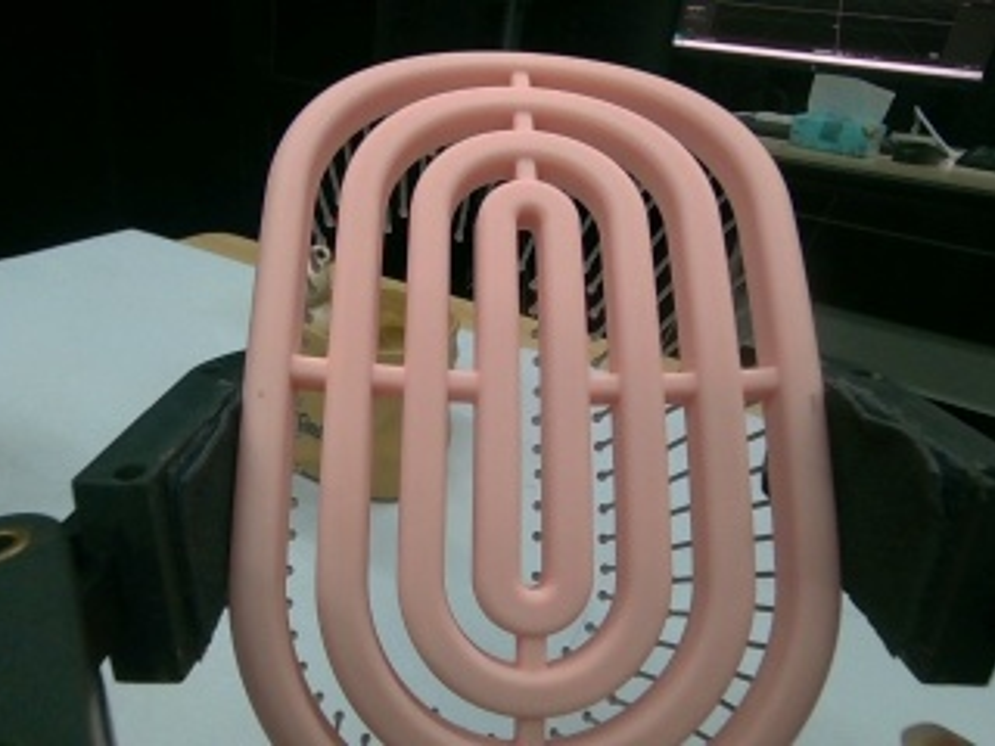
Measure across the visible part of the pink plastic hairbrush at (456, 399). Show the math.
Real span ~ 6.7 cm
Endpoints: (247, 399), (819, 399)
Apparent span = 819 - 247 = 572 px
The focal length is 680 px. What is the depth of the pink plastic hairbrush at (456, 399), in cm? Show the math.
Distance from the camera = focal length * real span / apparent span = 680 * 6.7 / 572 = 8.0 cm
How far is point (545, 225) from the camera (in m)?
0.090
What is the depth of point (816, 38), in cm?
135.2
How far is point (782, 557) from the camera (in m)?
0.077
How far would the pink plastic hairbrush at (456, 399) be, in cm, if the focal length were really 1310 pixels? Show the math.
Distance from the camera = focal length * real span / apparent span = 1310 * 6.7 / 572 = 15.3 cm
